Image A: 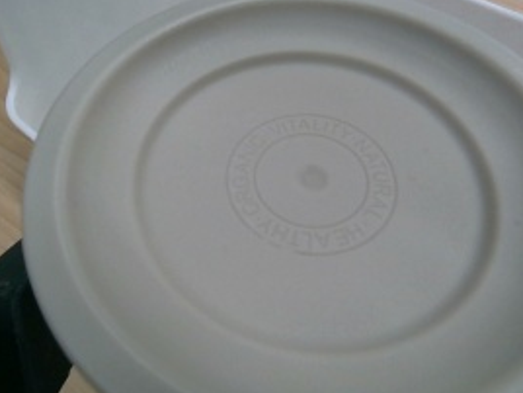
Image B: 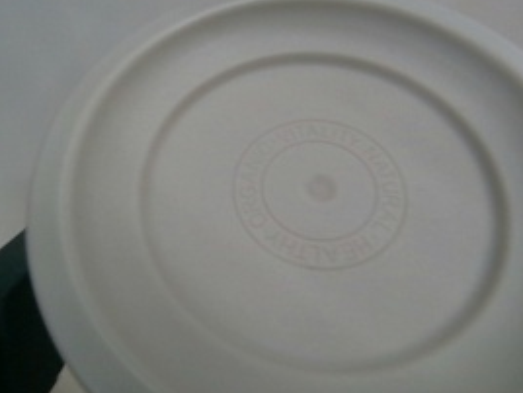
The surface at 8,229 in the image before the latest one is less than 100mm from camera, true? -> No.
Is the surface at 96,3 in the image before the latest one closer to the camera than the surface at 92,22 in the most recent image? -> No.
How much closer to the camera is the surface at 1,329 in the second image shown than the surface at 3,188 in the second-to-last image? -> 157mm.
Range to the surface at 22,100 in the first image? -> 187mm.
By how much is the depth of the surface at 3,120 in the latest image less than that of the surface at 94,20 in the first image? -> 100mm.
